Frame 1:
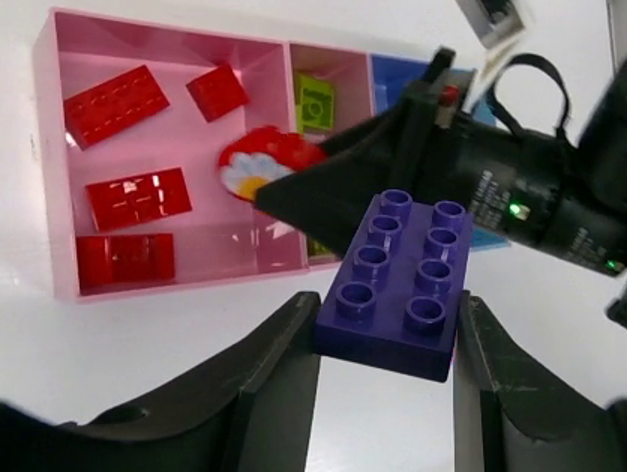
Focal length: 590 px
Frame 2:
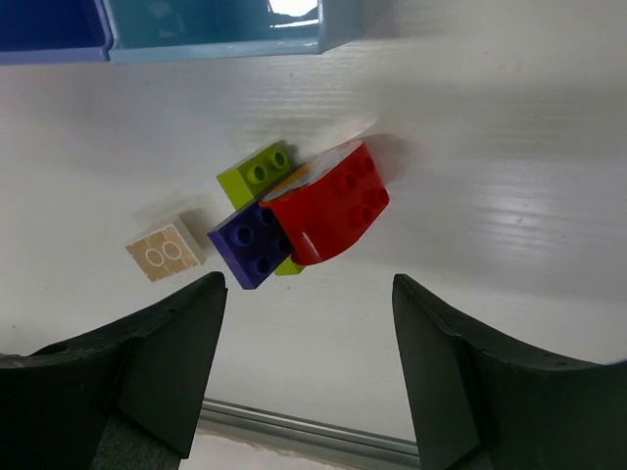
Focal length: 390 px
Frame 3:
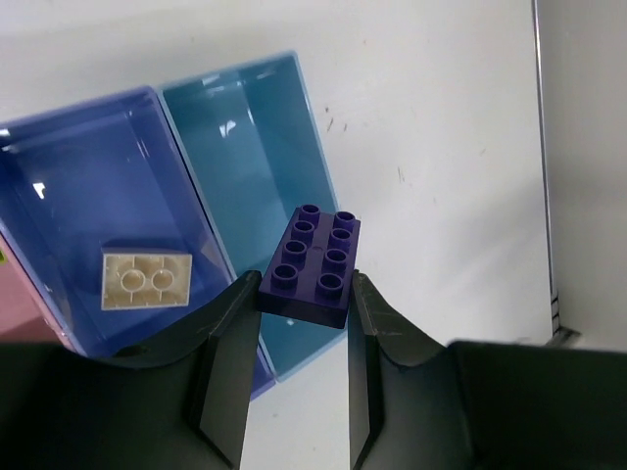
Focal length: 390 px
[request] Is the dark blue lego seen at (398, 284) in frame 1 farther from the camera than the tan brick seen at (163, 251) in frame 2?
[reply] No.
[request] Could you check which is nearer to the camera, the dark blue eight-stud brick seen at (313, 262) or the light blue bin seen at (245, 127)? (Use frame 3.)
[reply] dark blue eight-stud brick
